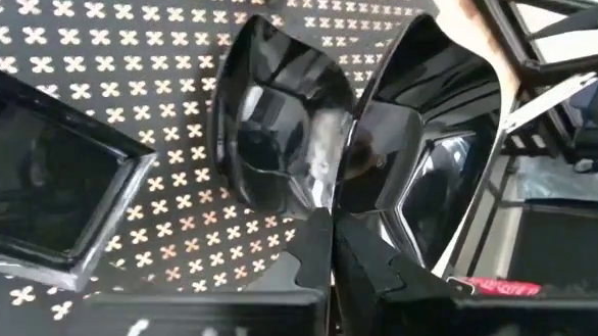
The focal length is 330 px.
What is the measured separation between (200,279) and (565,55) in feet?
2.32

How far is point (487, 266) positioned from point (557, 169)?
81.4cm

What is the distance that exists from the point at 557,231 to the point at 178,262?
272.4 cm

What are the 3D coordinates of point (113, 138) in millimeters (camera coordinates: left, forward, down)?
(75, 134, -12)

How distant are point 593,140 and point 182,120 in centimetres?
88.9

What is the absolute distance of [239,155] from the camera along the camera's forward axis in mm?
159

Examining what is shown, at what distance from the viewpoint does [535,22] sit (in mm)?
603

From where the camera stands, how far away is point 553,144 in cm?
72.8

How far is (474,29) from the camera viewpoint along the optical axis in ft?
1.80

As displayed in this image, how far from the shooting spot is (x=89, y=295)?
0.14m

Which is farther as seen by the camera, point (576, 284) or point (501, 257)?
point (501, 257)

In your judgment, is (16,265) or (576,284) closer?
(16,265)

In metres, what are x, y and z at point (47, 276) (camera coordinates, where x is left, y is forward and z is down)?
(0.099, 0.130, 0.043)

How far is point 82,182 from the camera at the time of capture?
5.25 inches

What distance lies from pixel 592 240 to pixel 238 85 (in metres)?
2.64

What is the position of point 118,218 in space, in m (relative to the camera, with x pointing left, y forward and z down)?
(0.077, 0.142, 0.021)

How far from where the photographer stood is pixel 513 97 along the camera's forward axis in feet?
2.06

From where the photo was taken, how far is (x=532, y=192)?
7.700ft

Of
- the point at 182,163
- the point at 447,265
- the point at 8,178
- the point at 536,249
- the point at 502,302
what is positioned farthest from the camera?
the point at 536,249

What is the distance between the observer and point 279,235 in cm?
19.2

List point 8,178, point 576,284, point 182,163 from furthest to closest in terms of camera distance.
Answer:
point 576,284, point 182,163, point 8,178

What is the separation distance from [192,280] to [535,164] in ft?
9.11

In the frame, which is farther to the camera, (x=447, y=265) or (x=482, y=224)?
(x=482, y=224)
